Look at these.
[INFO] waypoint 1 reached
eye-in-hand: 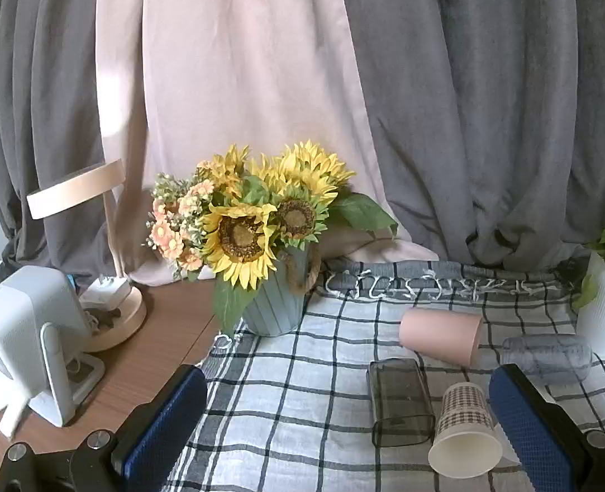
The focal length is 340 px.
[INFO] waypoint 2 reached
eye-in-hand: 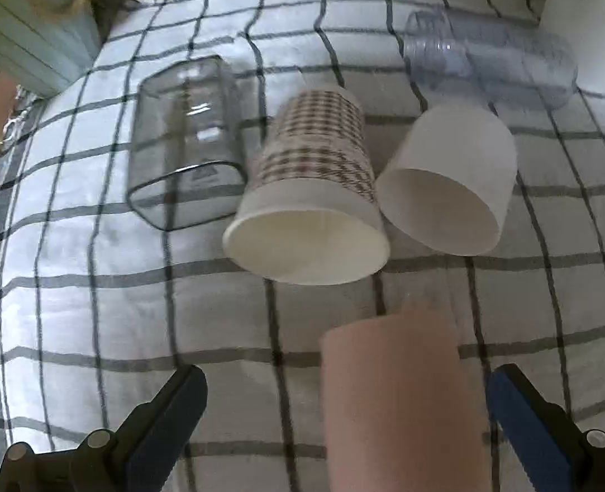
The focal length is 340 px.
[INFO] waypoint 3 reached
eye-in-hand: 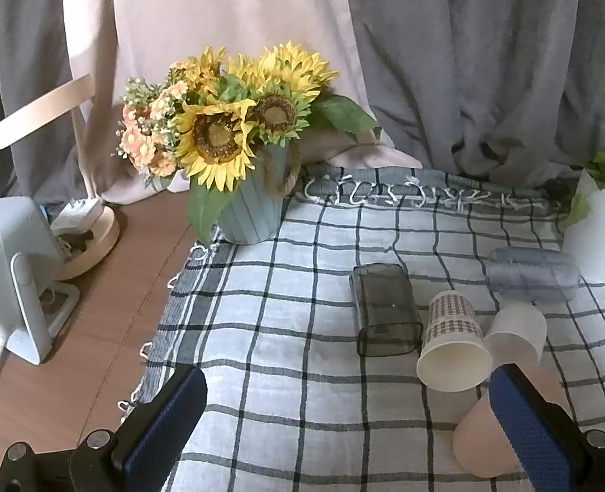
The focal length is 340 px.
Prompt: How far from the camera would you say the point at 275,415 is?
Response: 299 millimetres.

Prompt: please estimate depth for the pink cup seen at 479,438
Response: 216 millimetres.

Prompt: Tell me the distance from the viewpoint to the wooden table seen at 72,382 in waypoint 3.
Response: 331 millimetres.

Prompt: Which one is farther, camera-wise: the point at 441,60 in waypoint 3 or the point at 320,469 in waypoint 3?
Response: The point at 441,60 in waypoint 3.

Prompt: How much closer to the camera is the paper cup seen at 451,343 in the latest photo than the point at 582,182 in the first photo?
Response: 174 millimetres.

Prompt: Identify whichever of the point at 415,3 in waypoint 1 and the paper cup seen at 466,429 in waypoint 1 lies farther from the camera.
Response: The point at 415,3 in waypoint 1.

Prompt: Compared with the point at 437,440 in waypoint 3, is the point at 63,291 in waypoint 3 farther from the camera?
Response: Yes.

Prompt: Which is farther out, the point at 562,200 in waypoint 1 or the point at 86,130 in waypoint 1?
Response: The point at 86,130 in waypoint 1.

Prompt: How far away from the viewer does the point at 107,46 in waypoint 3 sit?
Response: 470 millimetres.

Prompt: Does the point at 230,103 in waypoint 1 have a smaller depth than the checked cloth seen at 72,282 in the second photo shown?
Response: No.

